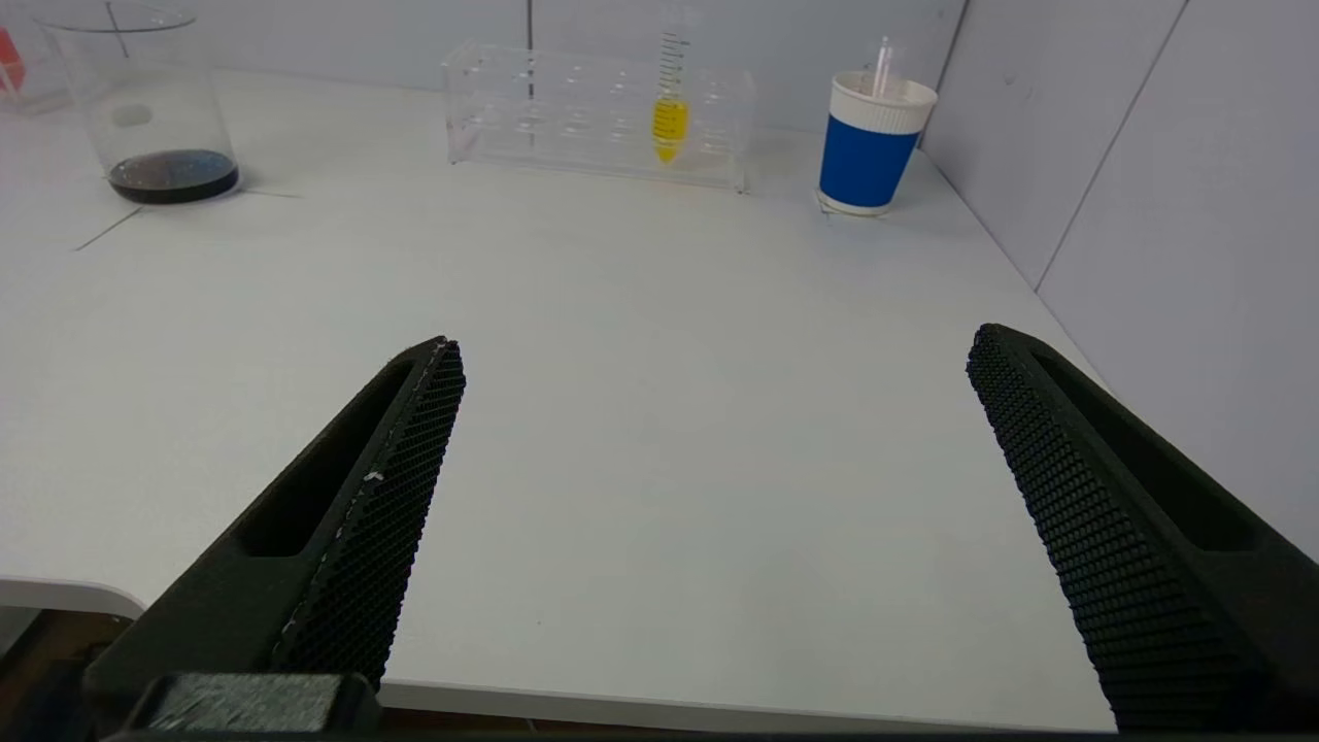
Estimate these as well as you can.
What's the blue-and-white paper cup's width? I need it in millimeters. Answer in a sentence.
The true width of the blue-and-white paper cup is 62 mm.

Looking at this picture, how long is the blue-and-white paper cup? I need it in millimeters. Answer in a sentence.
The length of the blue-and-white paper cup is about 89 mm.

